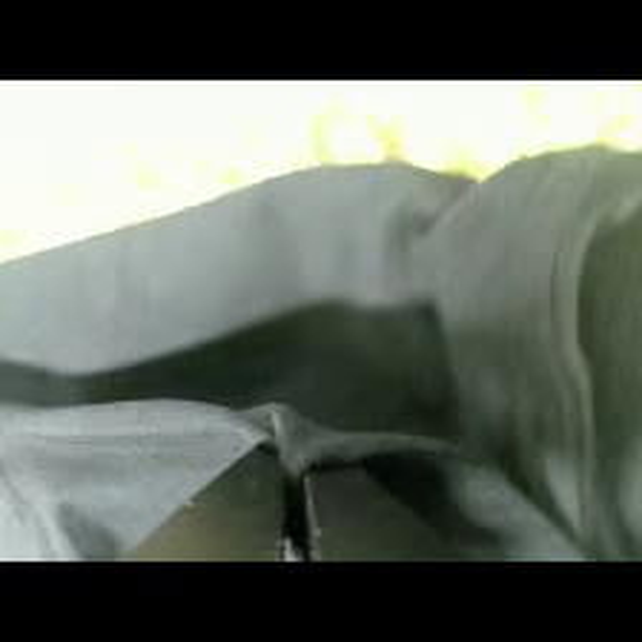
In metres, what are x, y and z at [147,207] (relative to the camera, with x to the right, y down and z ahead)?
(-0.050, -0.057, 0.249)

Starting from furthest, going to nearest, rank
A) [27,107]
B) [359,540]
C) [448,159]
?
[27,107] → [448,159] → [359,540]

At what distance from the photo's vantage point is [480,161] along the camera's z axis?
0.609 feet

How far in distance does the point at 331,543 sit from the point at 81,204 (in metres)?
0.204

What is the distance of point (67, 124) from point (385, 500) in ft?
0.679

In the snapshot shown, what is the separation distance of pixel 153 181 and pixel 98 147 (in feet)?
0.094

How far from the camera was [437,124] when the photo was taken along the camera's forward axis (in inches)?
7.38

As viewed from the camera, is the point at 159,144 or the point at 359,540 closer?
the point at 359,540

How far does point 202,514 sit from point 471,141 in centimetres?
13.2

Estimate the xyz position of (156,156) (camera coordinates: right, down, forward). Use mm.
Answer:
(-45, -73, 240)

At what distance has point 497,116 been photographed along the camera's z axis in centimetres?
18.0

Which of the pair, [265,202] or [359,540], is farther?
[265,202]

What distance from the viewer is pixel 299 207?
21.3cm

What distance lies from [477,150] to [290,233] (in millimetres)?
62

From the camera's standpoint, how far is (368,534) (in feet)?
0.353

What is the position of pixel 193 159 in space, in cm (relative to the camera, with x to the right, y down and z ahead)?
(-3.0, -7.0, 23.2)

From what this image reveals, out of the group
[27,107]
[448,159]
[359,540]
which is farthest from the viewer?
[27,107]

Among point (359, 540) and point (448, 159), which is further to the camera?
point (448, 159)

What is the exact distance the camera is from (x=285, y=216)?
8.45 inches

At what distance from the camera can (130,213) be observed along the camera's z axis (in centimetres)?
25.5

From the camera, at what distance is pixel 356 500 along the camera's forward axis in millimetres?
121

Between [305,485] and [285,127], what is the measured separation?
127mm

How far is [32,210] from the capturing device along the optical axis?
11.11 inches
